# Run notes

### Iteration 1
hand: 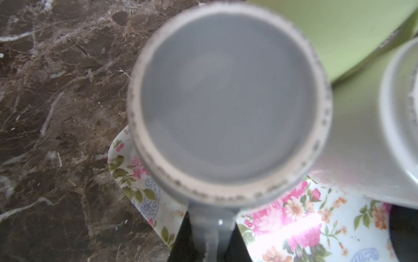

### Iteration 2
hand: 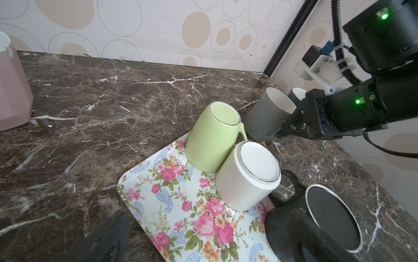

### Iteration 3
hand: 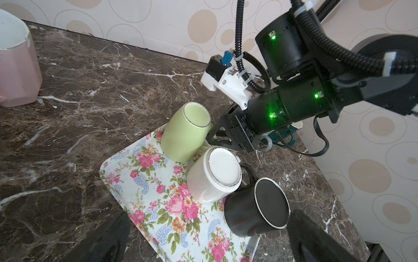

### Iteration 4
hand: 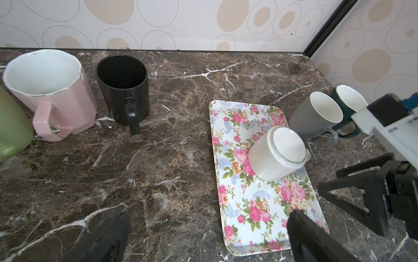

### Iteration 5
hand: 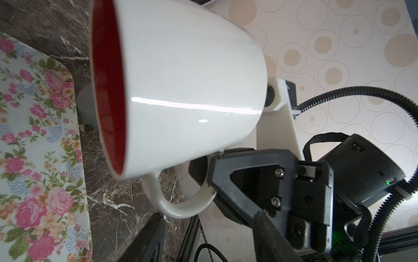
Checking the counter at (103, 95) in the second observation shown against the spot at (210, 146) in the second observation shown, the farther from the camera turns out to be the counter at (103, 95) in the second observation shown.
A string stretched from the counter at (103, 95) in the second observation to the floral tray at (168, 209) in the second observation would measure 26.5 centimetres.
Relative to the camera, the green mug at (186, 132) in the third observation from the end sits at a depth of 29.1 centimetres.
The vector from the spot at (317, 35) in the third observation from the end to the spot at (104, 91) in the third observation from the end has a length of 39.1 centimetres.
